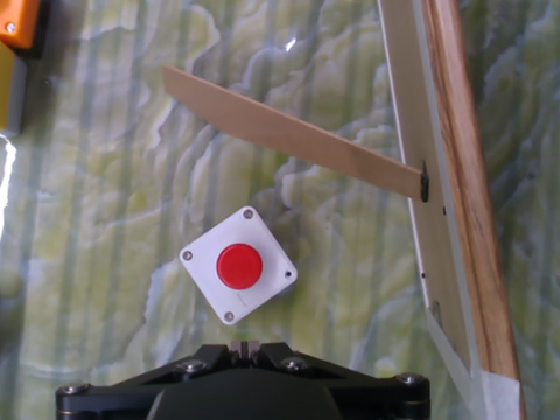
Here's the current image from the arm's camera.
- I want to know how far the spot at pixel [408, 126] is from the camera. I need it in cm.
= 40.8
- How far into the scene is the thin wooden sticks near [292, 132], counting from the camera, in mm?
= 394
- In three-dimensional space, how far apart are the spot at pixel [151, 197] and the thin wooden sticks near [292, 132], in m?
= 0.157
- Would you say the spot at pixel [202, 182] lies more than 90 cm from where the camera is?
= no
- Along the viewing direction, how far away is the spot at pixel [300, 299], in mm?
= 484
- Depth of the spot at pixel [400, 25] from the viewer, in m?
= 0.376
